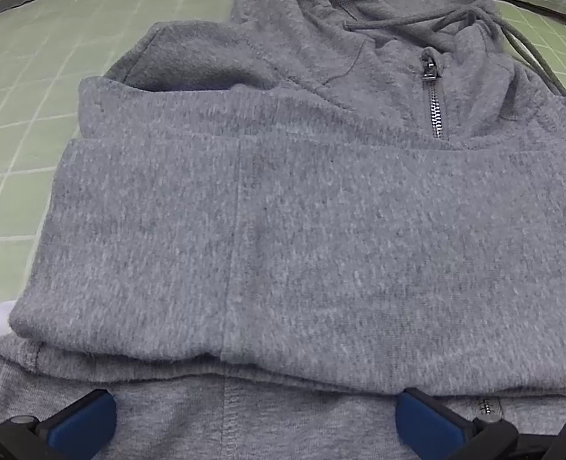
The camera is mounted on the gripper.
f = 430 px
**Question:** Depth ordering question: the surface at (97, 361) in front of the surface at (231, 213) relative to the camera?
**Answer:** Yep

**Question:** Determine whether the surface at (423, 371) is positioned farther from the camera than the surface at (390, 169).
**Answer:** Nope

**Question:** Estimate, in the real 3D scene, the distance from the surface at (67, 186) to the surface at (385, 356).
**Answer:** The distance of the surface at (67, 186) from the surface at (385, 356) is about 0.141 m.

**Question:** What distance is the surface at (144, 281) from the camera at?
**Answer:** From the lens, the surface at (144, 281) is about 0.142 m away.

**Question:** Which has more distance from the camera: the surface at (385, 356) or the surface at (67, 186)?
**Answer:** Measured from the camera, the farther of the surface at (67, 186) and the surface at (385, 356) is the surface at (67, 186).

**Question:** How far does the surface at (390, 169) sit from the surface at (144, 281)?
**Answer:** As the crow flies, the surface at (144, 281) to the surface at (390, 169) is 0.118 m.

